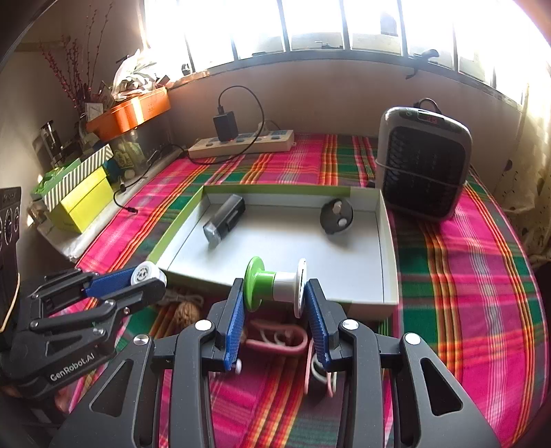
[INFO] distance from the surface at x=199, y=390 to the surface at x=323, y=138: 50.6 cm
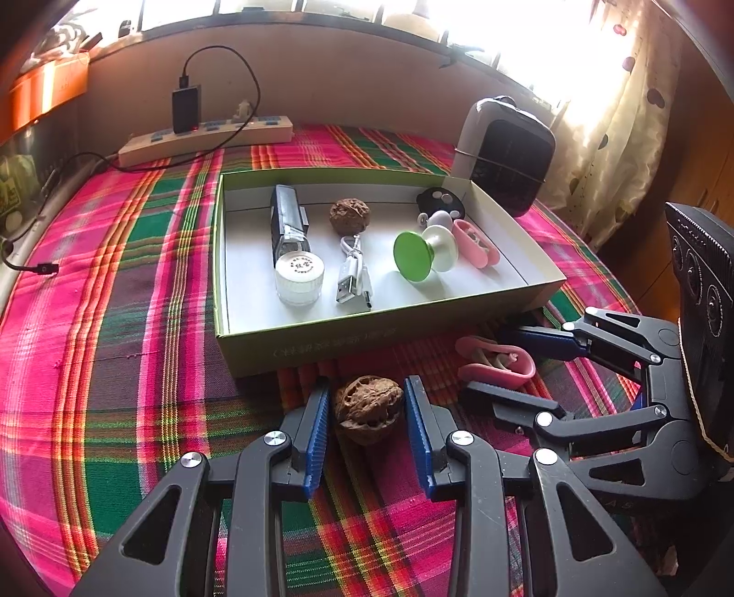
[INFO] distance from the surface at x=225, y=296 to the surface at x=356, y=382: 8.7 cm
